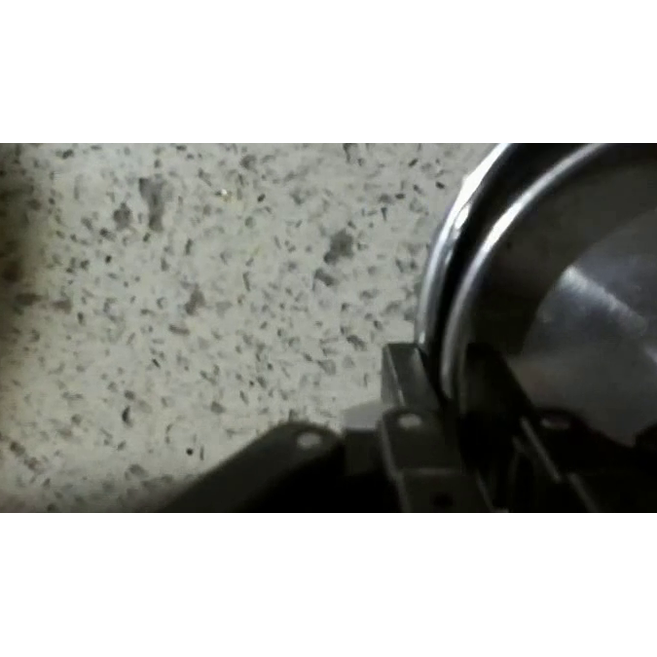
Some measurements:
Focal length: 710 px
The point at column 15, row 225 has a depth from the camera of 188 millimetres.
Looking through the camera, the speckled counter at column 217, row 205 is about 185 millimetres away.
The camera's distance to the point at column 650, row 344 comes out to 184 millimetres.
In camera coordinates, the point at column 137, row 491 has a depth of 206 millimetres.
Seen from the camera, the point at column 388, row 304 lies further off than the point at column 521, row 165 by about 32 millimetres.
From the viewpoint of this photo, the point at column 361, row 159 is 181 millimetres away.
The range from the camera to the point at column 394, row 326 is 192 millimetres.
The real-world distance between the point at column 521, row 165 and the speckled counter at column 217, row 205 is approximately 76 millimetres.
